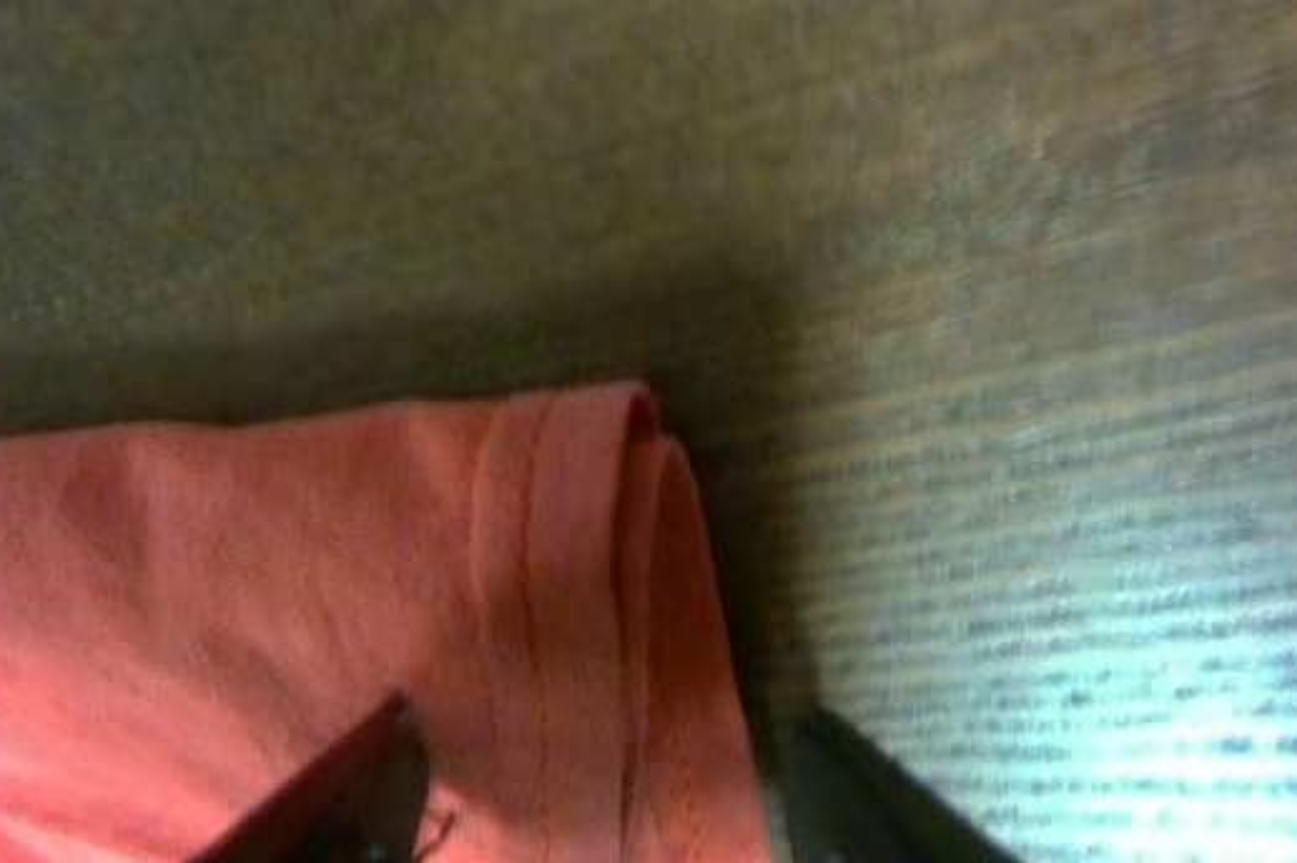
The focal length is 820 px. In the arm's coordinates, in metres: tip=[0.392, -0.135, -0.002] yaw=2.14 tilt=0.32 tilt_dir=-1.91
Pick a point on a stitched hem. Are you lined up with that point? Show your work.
Stitched hem: pixel (588, 553)
Spot straight below the gripper: (600, 748)
Gap right in the image ≈ 0.000 m
Gap up in the image ≈ 0.025 m
Image right, in the arm's axes = (cos(yaw), sin(yaw)) = (cos(2.14), sin(2.14)) = (-0.539, 0.842)
Image up, in the arm's axes = (-sin(yaw), cos(yaw)) = (-0.842, -0.539)
Move = gap right · image right + gap up · image up = 0.000 · (-0.539, 0.842) + 0.025 · (-0.842, -0.539) = (-0.021, -0.013) m
Goal = tip + move = (0.392, -0.135) + (-0.021, -0.013) = (0.371, -0.148) m
Length of the move = √((-0.021)² + (-0.013)²) = 0.025 m
Lined up (within 0.02 m)? 0.025 ≥ 0.02, so no
